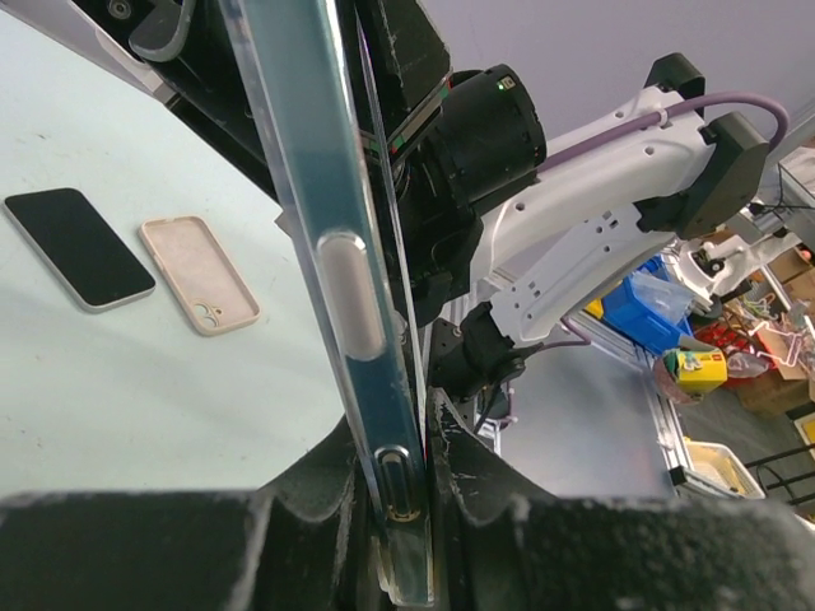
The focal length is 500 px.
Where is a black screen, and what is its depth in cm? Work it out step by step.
Location: (80, 248)
Edges: (36, 192), (125, 298)
Size in the image = √((125 - 36)² + (298 - 192)²) = 138 px
True size ≈ 14.1 cm
Distance = focal length · true size / size in the image = 500 · 14.1 / 138 = 51.1 cm
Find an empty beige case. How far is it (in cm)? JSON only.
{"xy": [198, 274], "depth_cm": 54.3}
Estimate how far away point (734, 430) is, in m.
3.14
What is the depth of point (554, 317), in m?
0.52
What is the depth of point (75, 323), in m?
0.44
